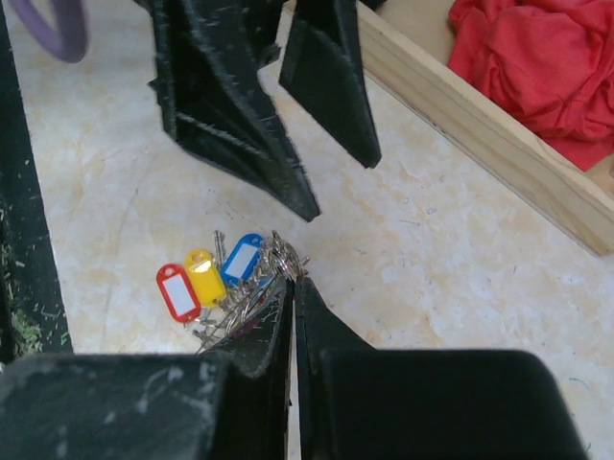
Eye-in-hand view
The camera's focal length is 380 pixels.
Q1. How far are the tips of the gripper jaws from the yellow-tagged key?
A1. 160mm.

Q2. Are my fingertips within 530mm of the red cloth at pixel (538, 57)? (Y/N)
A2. Y.

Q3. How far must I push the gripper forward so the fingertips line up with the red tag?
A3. 76mm.

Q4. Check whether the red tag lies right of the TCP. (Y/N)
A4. N.

